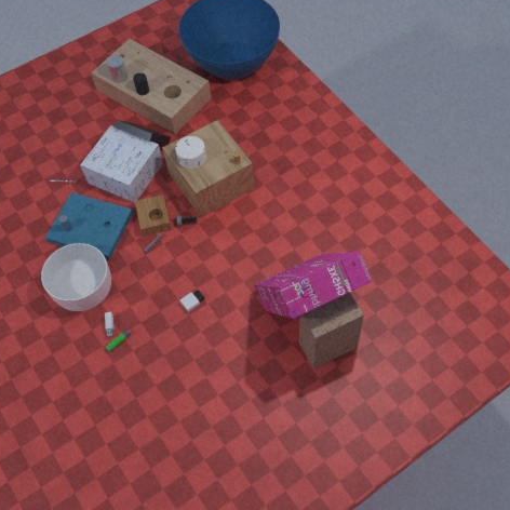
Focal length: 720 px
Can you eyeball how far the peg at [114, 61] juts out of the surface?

43 millimetres

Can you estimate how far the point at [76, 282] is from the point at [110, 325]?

110 millimetres

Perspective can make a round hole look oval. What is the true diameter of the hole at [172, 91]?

34 millimetres

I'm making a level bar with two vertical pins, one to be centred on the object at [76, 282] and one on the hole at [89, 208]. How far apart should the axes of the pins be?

146 millimetres

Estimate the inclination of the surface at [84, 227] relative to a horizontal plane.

0°

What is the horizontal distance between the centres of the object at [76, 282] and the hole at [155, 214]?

172 millimetres

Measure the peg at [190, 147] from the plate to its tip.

28 millimetres

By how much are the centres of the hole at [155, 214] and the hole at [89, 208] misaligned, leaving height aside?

124 millimetres

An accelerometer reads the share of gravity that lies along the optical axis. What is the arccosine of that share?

30°

